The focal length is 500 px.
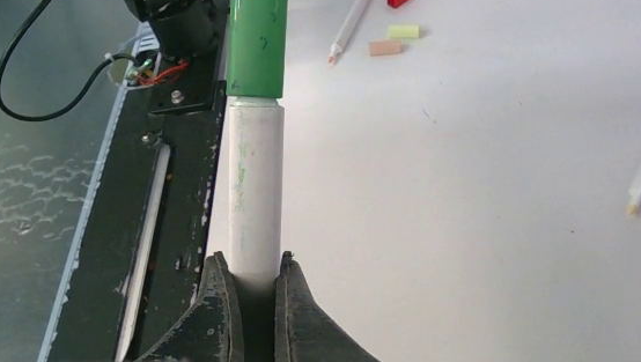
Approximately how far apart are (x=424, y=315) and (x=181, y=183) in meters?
0.247

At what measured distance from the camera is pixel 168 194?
453mm

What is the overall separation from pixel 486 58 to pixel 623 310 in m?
0.252

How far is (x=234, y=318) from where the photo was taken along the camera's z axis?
0.314 feet

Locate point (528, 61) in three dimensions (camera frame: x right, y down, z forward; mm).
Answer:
(184, -106, 477)

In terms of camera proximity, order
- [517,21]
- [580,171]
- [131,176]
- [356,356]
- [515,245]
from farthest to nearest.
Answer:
1. [517,21]
2. [131,176]
3. [580,171]
4. [515,245]
5. [356,356]

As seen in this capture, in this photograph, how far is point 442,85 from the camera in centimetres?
47.7

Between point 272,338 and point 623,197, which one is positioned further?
point 623,197

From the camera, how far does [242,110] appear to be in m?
0.110

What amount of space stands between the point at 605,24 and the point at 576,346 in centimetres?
30.9

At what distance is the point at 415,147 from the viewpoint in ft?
1.440

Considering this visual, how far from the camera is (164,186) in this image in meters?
0.460

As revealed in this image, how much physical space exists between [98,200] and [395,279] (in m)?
0.285

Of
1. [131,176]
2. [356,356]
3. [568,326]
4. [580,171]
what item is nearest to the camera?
[356,356]

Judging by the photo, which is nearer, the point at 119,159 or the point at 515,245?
the point at 515,245

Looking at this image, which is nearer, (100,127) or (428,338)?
(428,338)

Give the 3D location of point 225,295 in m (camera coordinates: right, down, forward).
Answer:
(-0.021, 0.025, 0.108)

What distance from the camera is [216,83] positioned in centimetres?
53.1

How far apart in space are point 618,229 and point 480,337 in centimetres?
12.6

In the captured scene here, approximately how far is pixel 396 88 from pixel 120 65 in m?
0.325

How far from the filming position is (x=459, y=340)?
1.103ft

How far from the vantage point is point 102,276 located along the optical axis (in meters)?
0.404

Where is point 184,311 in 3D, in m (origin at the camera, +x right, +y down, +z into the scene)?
(-0.107, 0.103, 0.378)
